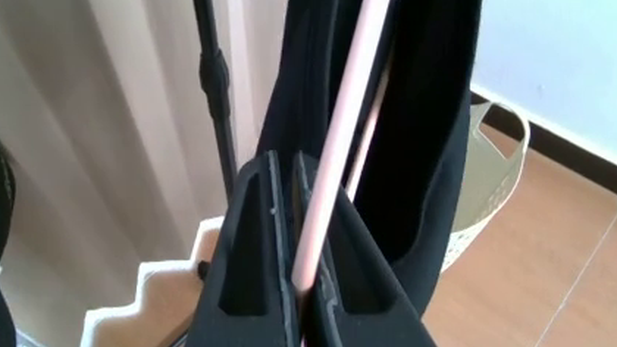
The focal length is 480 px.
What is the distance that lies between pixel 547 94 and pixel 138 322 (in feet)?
4.137

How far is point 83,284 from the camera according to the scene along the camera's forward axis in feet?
3.308

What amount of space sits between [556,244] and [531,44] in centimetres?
53.8

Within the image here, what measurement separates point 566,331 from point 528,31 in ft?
2.502

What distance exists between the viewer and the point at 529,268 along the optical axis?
1.328 meters

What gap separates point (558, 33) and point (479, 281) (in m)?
0.656

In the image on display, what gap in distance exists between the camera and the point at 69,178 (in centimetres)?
80.3

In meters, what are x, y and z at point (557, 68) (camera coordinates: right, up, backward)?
(0.643, 0.274, -1.354)

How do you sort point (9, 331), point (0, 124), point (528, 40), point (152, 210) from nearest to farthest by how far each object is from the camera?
point (9, 331) < point (0, 124) < point (152, 210) < point (528, 40)

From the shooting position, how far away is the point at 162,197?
39.78 inches

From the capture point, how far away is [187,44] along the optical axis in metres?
0.860

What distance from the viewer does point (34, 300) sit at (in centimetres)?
85.1

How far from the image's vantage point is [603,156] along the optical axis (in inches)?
56.05

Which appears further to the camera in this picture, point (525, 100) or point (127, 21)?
point (525, 100)

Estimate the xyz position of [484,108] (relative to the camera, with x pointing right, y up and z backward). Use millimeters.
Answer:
(408, 154, -1202)

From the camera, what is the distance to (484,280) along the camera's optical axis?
51.24 inches

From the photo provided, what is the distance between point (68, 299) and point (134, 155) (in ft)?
1.317

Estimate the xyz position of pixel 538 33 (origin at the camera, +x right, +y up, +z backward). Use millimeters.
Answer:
(584, 361, -1331)

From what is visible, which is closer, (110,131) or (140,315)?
(110,131)

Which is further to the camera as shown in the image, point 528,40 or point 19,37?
point 528,40

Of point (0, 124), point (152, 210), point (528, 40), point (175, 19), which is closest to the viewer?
point (0, 124)

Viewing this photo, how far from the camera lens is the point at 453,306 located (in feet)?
4.103

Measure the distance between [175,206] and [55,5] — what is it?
1.886 ft
